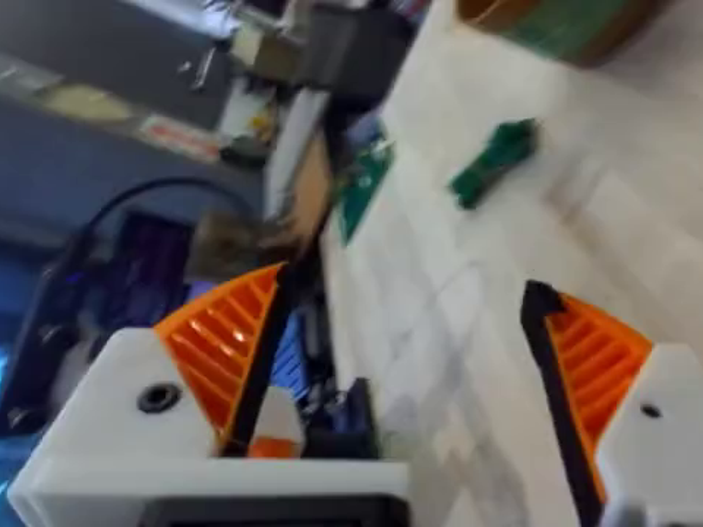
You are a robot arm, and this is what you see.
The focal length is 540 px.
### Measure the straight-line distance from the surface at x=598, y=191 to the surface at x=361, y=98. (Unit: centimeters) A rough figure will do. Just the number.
141

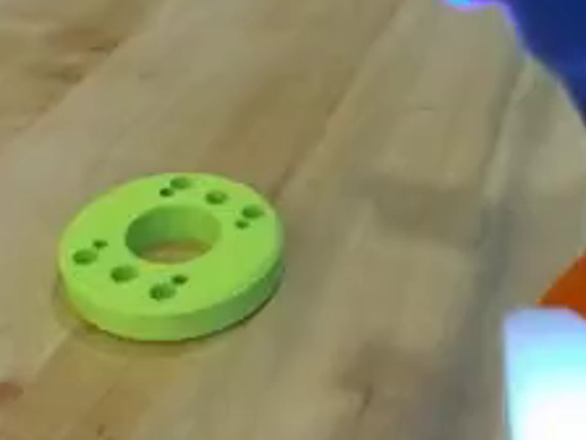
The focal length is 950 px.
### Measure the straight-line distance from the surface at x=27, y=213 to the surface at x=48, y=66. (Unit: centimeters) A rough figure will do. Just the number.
13

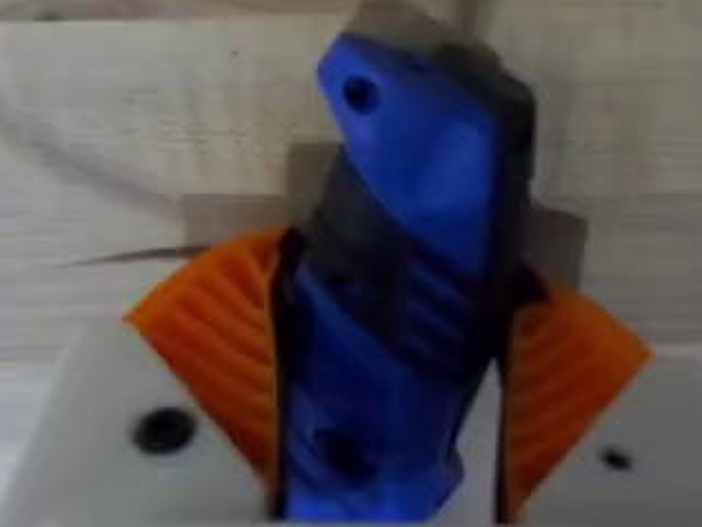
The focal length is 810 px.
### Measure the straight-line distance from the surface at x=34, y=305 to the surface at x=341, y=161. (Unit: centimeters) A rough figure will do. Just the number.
9

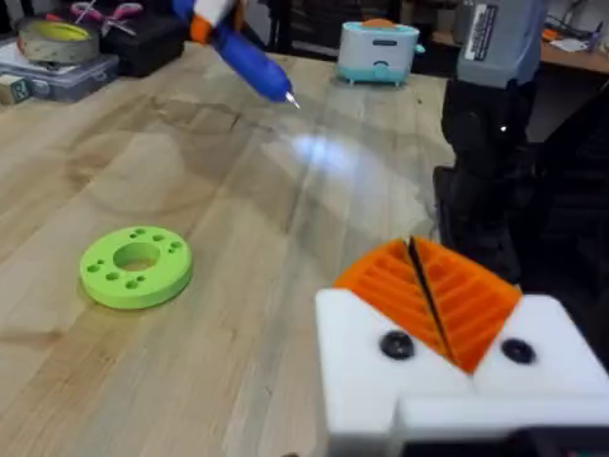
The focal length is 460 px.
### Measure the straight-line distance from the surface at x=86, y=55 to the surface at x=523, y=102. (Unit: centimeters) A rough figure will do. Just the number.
60

